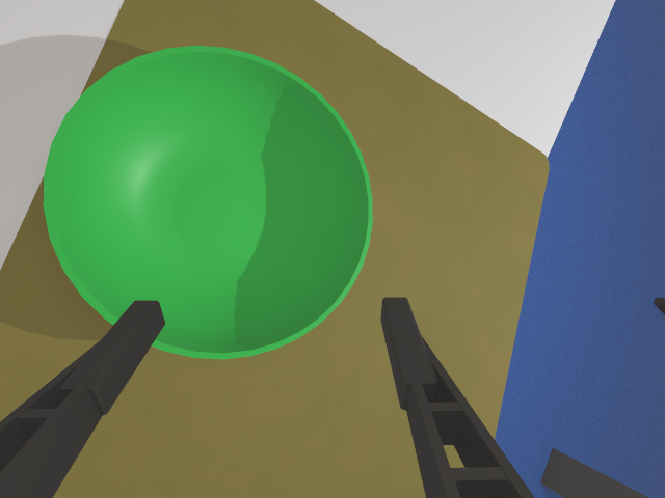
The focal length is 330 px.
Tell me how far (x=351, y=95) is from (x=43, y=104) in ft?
0.60

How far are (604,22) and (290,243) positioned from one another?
45.0cm

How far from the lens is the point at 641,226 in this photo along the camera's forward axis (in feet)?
5.93

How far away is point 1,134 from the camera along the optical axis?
0.548ft

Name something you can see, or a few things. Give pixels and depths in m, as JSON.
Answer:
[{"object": "bowl", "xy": [209, 199], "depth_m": 0.201}]

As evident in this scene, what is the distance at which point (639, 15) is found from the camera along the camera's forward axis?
6.120 ft

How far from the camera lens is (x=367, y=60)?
0.828 ft

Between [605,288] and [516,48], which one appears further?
[605,288]

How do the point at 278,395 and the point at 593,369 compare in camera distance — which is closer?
the point at 278,395

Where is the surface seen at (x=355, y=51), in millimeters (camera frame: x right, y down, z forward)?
(17, -147, 249)

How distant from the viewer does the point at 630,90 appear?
5.918 ft

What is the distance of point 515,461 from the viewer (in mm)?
1377

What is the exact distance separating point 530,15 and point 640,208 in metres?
2.09

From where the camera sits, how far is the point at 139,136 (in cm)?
17.6

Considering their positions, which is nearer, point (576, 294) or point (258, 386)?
point (258, 386)

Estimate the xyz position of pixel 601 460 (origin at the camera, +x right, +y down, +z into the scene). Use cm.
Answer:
(128.8, 101.4, 160.3)

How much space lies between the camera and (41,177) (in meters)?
0.17

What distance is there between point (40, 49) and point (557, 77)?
0.42 meters
